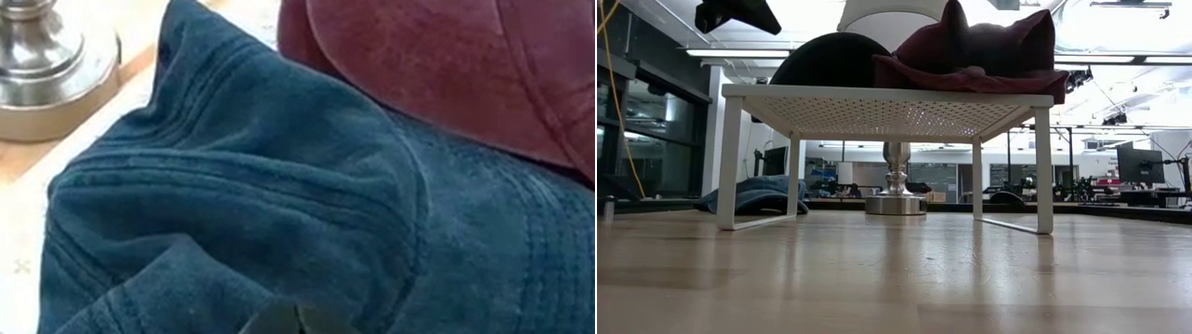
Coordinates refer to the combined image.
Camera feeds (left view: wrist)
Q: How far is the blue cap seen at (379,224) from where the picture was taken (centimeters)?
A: 18.3 centimeters
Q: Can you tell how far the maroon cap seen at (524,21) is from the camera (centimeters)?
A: 25.2 centimeters
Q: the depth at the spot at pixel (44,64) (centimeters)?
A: 40.2 centimeters
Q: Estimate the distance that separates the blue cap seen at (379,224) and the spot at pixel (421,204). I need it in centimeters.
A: 2.3 centimeters
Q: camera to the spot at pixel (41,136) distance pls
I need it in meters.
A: 0.407 meters
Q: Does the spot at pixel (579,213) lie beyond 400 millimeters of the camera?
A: No
